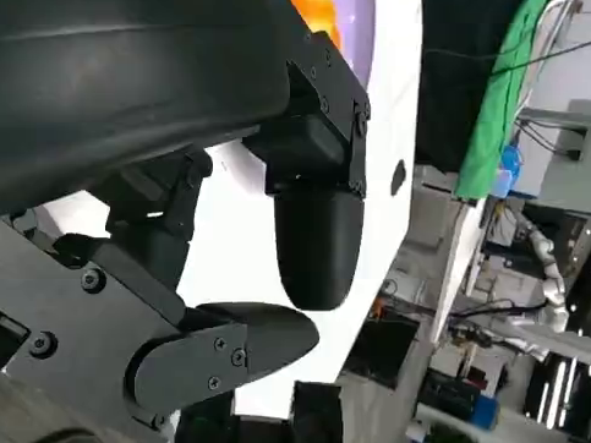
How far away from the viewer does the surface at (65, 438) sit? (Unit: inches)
47.2
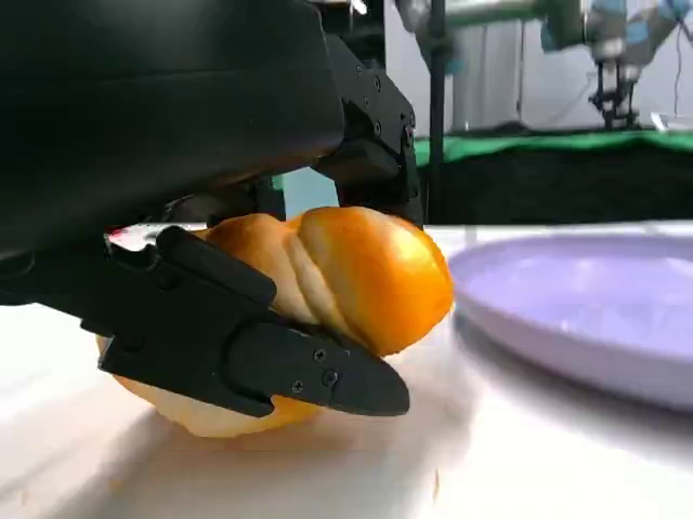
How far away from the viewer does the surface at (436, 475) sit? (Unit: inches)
4.6
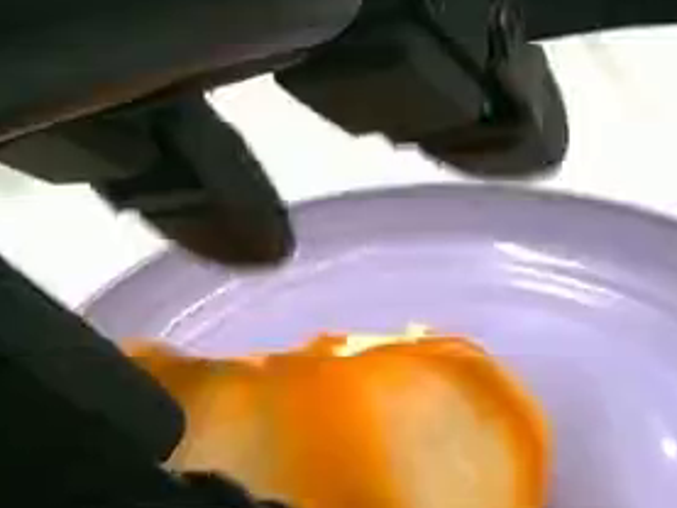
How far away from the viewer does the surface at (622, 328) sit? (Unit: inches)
10.2
